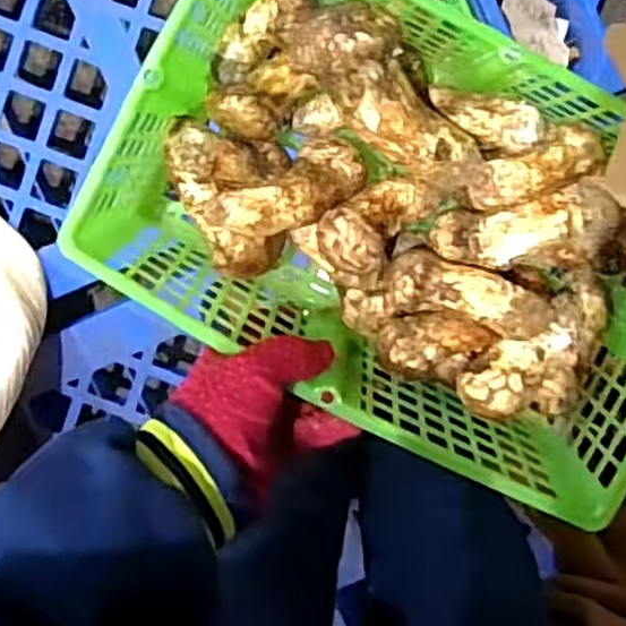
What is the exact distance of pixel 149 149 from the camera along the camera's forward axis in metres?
0.45

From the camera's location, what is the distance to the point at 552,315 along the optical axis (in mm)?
442

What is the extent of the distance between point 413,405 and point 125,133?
0.23 meters

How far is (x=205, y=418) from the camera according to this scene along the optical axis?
15.11 inches

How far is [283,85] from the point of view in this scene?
43.9cm

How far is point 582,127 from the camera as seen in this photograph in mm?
423

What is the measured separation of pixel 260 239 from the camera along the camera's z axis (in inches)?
18.02

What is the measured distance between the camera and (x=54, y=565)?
0.32 meters

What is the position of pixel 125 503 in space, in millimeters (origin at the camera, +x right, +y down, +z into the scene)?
(-77, 73, 340)

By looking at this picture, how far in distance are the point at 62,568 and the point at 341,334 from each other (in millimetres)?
225

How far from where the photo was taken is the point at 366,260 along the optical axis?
44.1 cm

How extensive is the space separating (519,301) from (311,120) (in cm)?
16.5

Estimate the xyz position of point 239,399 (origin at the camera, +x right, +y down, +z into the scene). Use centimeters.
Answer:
(-3.5, 3.7, 39.0)

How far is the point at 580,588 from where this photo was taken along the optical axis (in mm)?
878

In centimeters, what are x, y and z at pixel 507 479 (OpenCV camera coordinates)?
(10.9, 8.6, 45.0)
